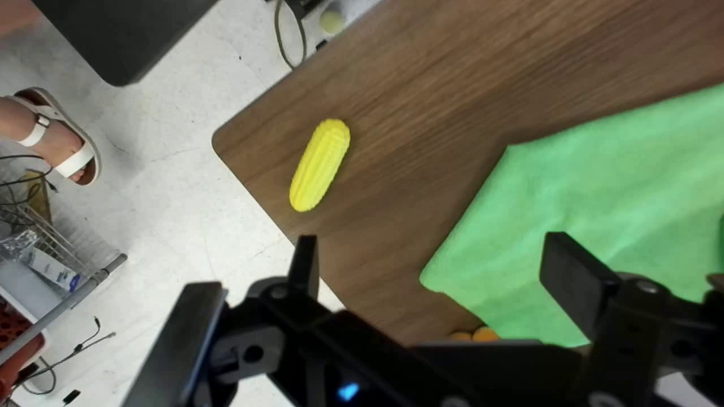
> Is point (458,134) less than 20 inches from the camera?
yes
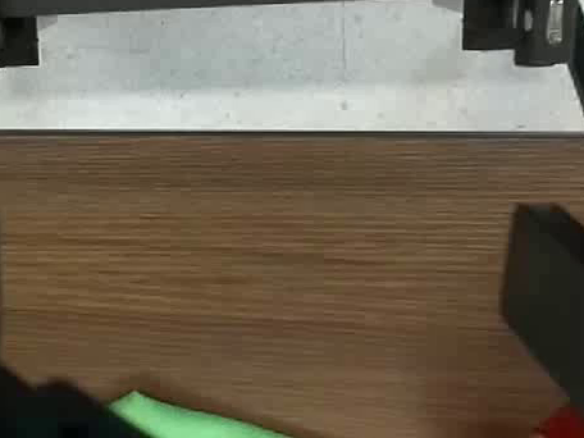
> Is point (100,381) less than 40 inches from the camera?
yes
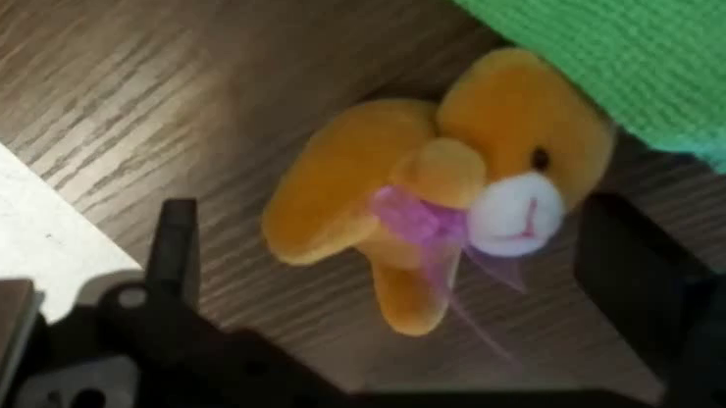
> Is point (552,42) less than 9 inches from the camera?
yes
